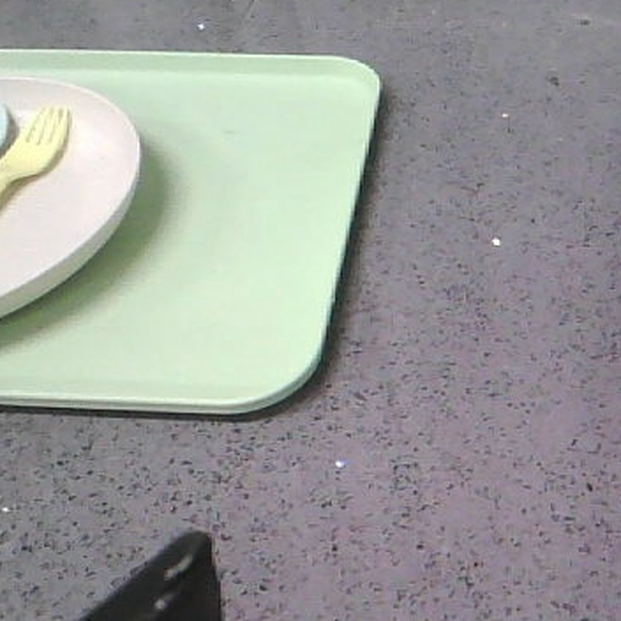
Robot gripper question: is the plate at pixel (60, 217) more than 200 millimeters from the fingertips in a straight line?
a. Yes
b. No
a
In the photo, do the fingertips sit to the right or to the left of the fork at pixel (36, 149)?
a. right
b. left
a
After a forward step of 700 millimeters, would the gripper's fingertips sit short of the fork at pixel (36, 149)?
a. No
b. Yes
a
